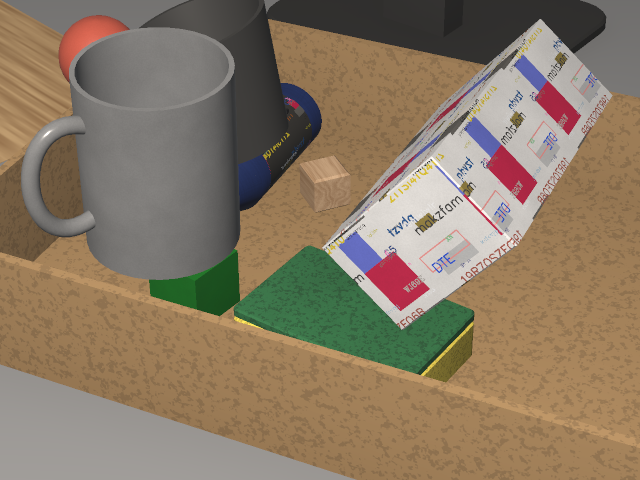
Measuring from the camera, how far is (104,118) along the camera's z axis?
2.569ft

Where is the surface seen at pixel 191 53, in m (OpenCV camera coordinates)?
(-0.071, -0.103, 0.846)

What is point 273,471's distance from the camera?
2.531 ft

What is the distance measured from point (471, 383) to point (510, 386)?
2.1cm

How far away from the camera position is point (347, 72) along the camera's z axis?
3.286ft

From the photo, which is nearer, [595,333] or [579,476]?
[579,476]

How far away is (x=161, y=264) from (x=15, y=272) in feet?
0.267

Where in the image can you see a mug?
(149, 155)

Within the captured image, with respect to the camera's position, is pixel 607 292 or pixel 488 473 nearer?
pixel 488 473

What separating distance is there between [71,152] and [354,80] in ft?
0.646

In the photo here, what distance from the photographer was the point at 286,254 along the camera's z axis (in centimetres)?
91.9

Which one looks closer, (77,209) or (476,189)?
(476,189)

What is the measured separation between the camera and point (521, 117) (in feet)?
2.665

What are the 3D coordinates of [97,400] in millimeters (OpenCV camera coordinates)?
(-119, 86, 817)

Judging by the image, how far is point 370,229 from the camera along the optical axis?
2.566 ft

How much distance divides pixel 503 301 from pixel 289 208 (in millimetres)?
158

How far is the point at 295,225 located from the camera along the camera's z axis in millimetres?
943

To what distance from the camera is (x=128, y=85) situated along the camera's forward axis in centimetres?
85.7
